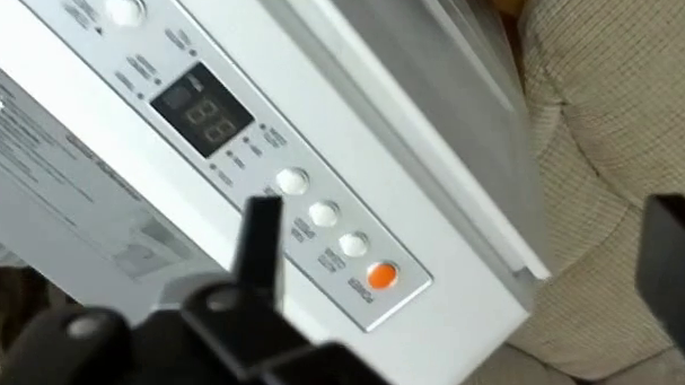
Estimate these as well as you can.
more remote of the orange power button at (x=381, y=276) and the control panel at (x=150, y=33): The orange power button
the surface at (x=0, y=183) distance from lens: 413mm
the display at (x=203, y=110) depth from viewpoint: 361mm
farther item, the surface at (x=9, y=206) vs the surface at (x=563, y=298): The surface at (x=563, y=298)
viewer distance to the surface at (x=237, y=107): 365mm
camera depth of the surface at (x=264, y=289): 127mm
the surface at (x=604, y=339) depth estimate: 1055mm
